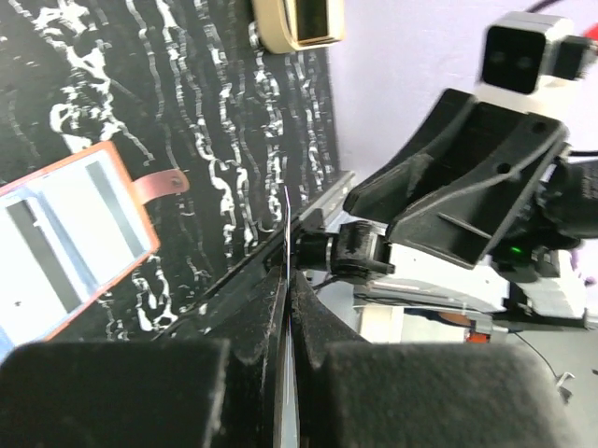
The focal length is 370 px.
[INFO] real distance the beige-gold rounded tin at pixel (299, 22) to the spot at pixel (220, 74): 21.2 centimetres
[INFO] measured depth of the beige-gold rounded tin at pixel (299, 22): 54.4 centimetres
[INFO] more remote of the spot at pixel (265, 300) and the spot at pixel (478, 131): the spot at pixel (478, 131)
[INFO] range to the spot at pixel (30, 348): 3.3 centimetres
[INFO] depth reading for the spot at pixel (220, 74): 40.8 centimetres
[INFO] the spot at pixel (557, 106) distance from viewpoint: 23.2 centimetres
[INFO] camera-to-spot at pixel (25, 299) distance: 23.5 centimetres
